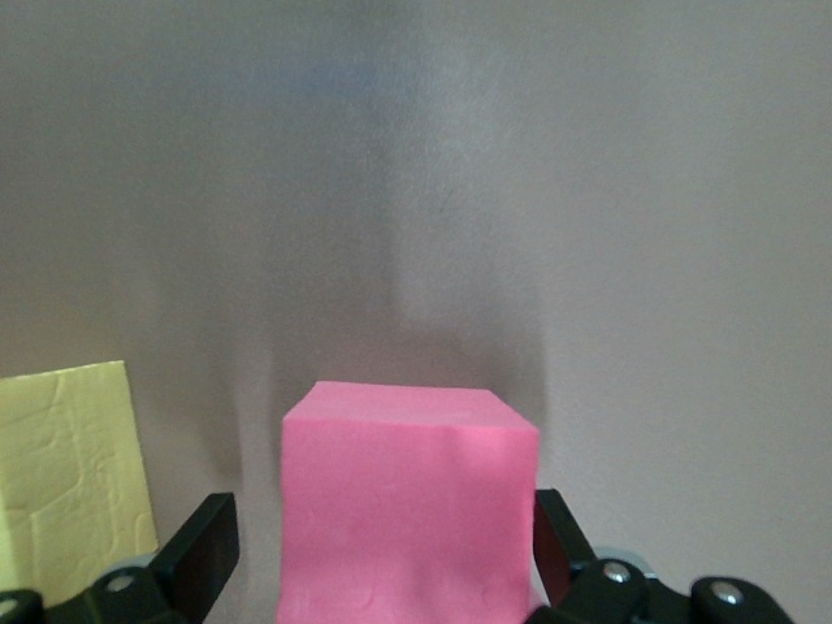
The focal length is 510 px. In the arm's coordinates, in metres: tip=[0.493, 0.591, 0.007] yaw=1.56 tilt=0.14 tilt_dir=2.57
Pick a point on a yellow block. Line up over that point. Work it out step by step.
Yellow block: pixel (72, 454)
Going straight down, the gripper lands at: (386, 497)
Error right in the picture ≈ -0.084 m
Error up in the picture ≈ 0.023 m
Picture right, in the arm's axes = (cos(yaw), sin(yaw)) = (cos(1.56), sin(1.56)) = (0.011, 1.000)
Picture up, in the arm's axes = (-sin(yaw), cos(yaw)) = (-1.000, 0.011)
Move = error right × picture right + error up × picture up = -0.084 × (0.011, 1.000) + 0.023 × (-1.000, 0.011) = (-0.024, -0.084) m
New position = tip + move = (0.493, 0.591) + (-0.024, -0.084) = (0.469, 0.507) m
Length of the move = √((-0.024)² + (-0.084)²) = 0.087 m
Lined up to begin with (within 0.02 m)? 0.087 ≥ 0.02, so no
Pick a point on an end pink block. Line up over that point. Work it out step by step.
End pink block: pixel (407, 515)
Going straight down, the gripper lands at: (386, 497)
Error right in the picture ≈ 0.005 m
Error up in the picture ≈ 0.013 m, ignoring height (the point only appears below the landing spot because of the viewpoint)
Picture right, in the arm's axes = (cos(yaw), sin(yaw)) = (cos(1.56), sin(1.56)) = (0.011, 1.000)
Picture up, in the arm's axes = (-sin(yaw), cos(yaw)) = (-1.000, 0.011)
Move = error right × picture right + error up × picture up = 0.005 × (0.011, 1.000) + 0.013 × (-1.000, 0.011) = (-0.013, 0.005) m
New position = tip + move = (0.493, 0.591) + (-0.013, 0.005) = (0.480, 0.596) m
Length of the move = √((-0.013)² + 0.005²) = 0.014 m
Lined up to begin with (within 0.02 m)? 0.014 < 0.02, so yes
